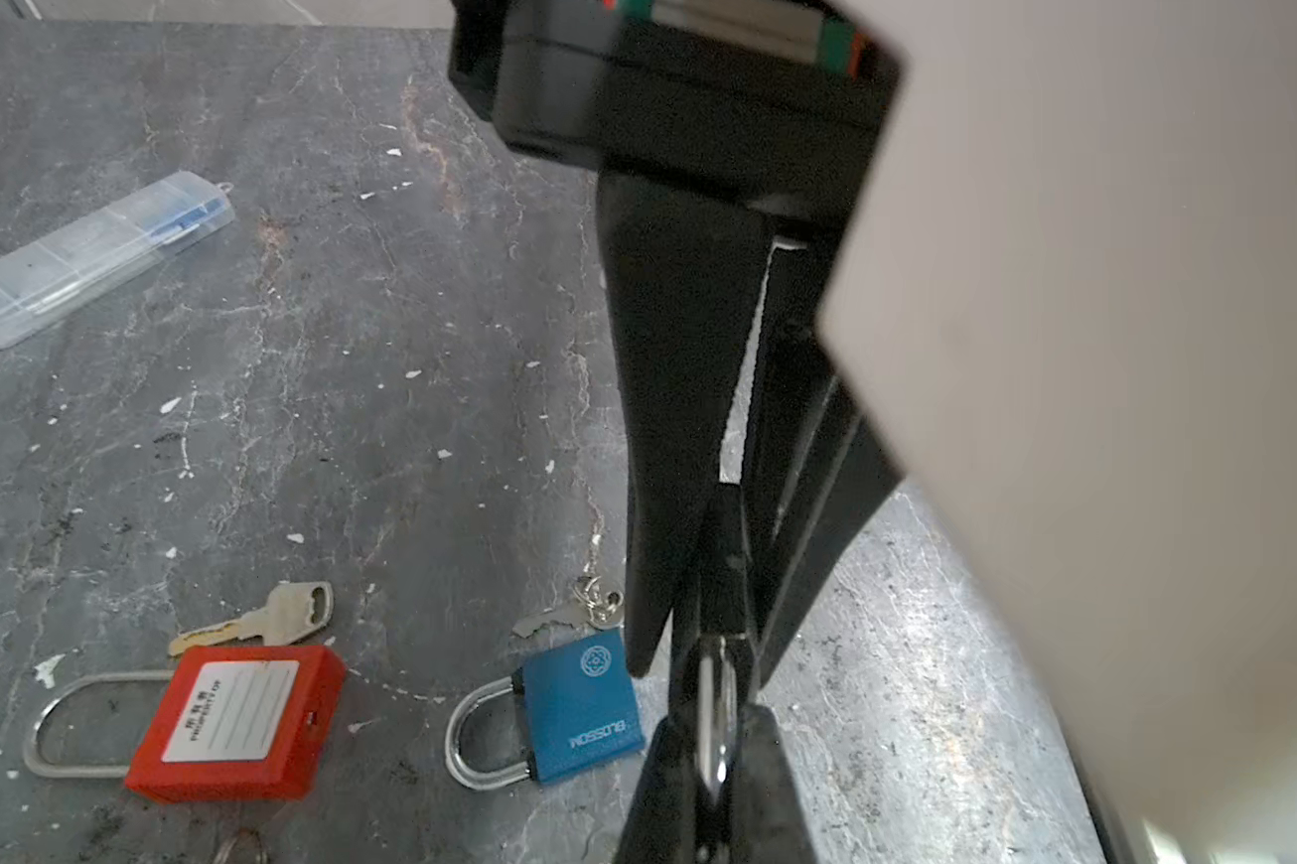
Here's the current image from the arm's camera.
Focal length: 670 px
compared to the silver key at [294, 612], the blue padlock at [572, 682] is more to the right in this shot.
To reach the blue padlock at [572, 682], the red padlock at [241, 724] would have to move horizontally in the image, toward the right.
